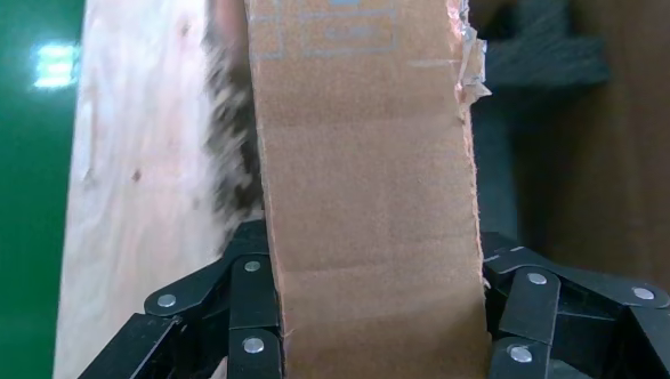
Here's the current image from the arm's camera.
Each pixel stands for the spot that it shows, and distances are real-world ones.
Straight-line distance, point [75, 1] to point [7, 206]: 21.1 cm.
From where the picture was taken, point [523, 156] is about 47.3 cm away.
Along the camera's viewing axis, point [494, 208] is 47.3 cm out.
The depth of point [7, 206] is 46.3 cm.
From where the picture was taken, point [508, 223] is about 47.2 cm away.
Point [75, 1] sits 47.4 cm from the camera.
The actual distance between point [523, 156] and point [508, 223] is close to 6.3 cm.
